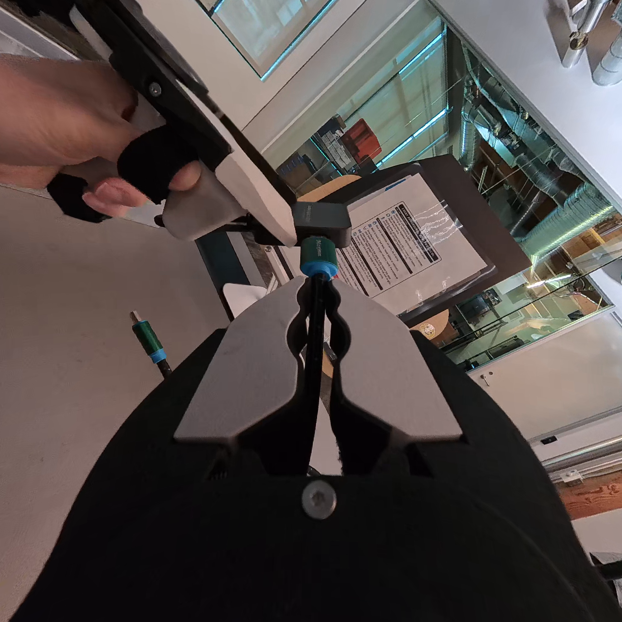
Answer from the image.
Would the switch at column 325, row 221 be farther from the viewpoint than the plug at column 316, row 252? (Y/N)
Y.
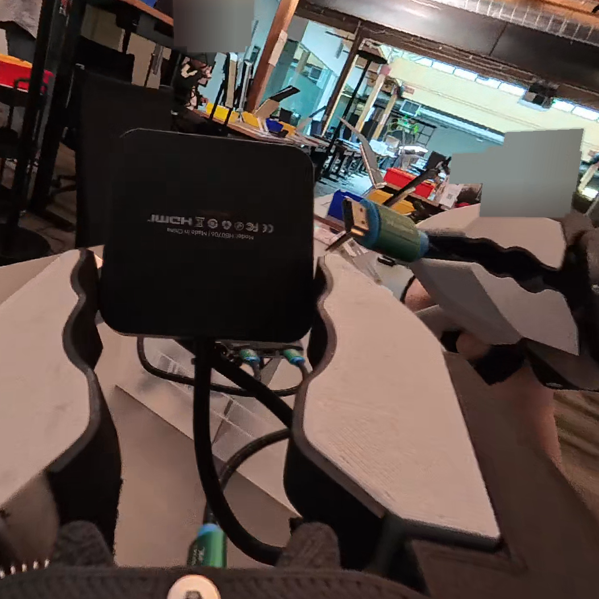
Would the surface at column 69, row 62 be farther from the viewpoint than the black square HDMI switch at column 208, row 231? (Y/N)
Y.
